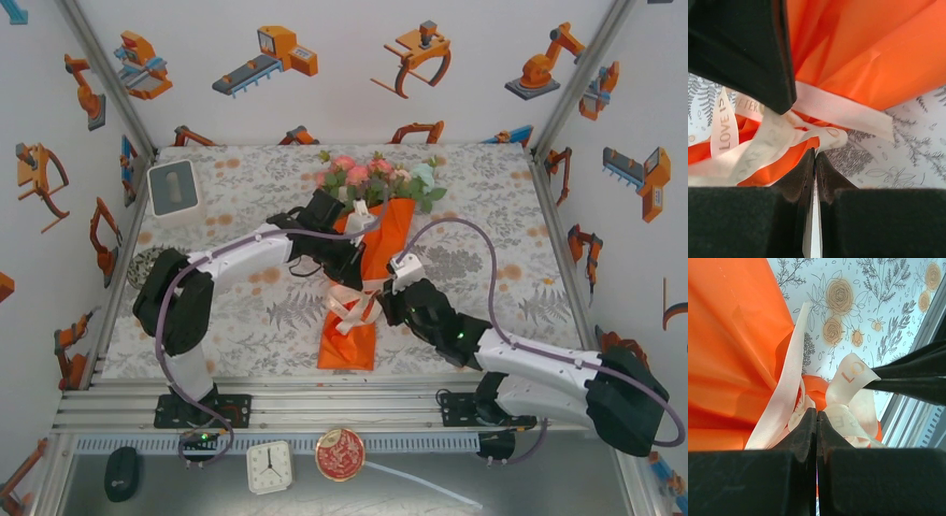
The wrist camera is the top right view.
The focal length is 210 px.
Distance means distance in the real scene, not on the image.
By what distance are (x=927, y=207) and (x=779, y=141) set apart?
0.13 metres

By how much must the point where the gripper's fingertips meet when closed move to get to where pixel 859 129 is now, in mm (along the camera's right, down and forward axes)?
(39, -18, 37)

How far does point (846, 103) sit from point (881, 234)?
0.15 metres

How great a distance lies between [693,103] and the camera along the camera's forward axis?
0.28 metres

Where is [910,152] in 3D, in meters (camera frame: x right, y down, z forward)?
(0.100, 0.025, 0.225)

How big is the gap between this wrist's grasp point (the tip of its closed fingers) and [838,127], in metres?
0.06

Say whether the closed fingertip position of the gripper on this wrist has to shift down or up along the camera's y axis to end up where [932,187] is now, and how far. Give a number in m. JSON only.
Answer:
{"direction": "down", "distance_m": 0.041}

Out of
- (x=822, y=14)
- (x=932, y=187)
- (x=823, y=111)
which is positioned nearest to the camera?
(x=823, y=111)

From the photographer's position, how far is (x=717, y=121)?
181mm

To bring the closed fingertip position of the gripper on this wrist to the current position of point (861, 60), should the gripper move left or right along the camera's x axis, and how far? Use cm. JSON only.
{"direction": "right", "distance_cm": 3.9}

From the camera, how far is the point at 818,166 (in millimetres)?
110

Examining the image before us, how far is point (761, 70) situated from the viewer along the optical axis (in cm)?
12.7

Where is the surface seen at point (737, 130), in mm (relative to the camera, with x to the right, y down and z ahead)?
(-67, 1, 177)

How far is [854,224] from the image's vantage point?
3.1 centimetres

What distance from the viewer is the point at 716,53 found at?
117 millimetres

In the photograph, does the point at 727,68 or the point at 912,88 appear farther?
the point at 912,88

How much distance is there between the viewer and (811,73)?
0.22 metres

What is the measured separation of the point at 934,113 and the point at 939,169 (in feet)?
0.20

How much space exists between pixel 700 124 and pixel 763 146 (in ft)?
0.52

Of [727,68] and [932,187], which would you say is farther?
[932,187]

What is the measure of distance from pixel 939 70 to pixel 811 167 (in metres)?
0.14

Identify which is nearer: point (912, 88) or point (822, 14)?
point (912, 88)

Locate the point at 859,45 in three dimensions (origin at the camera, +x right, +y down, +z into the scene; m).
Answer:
(0.042, -0.082, 0.208)

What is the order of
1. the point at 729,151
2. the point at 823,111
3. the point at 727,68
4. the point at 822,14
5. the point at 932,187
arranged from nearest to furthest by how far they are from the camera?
the point at 727,68 < the point at 729,151 < the point at 823,111 < the point at 932,187 < the point at 822,14

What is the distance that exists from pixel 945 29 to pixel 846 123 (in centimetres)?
11.4

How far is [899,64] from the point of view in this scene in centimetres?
17.6

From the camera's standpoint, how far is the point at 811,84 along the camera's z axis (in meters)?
0.21
